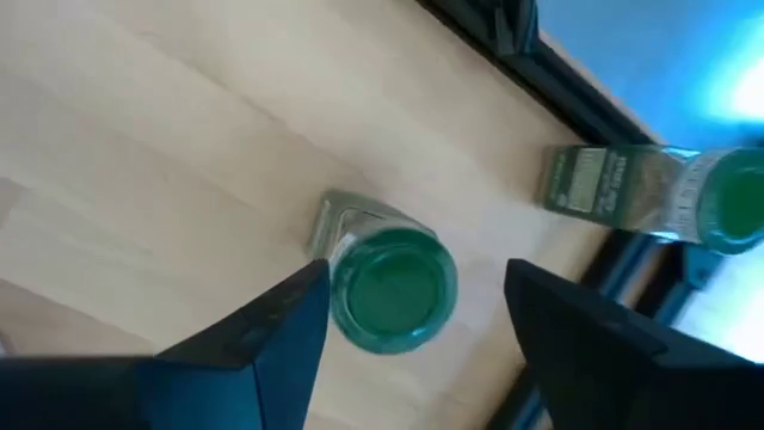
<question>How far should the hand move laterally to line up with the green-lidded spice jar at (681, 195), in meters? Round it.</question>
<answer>right by 0.12</answer>
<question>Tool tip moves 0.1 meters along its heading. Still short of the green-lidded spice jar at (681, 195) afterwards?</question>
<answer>no</answer>
